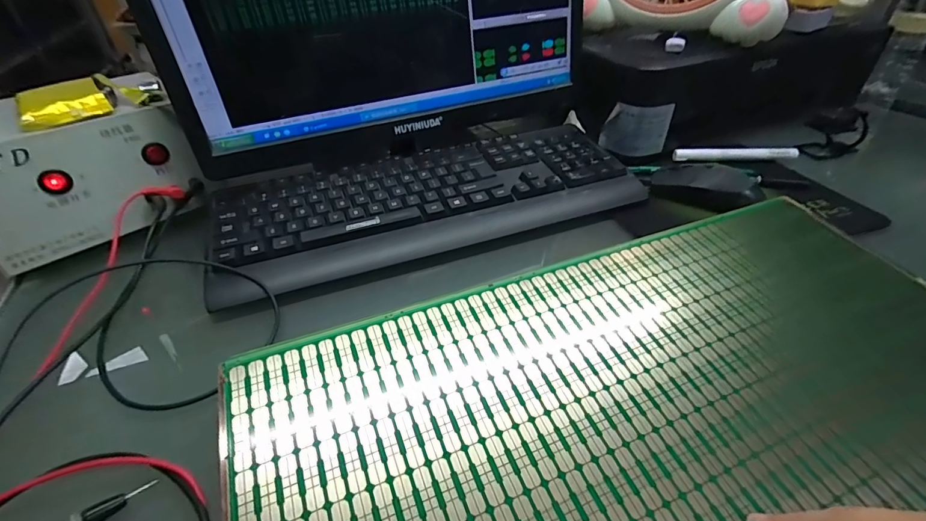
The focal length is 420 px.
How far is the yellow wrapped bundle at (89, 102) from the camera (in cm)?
38.7
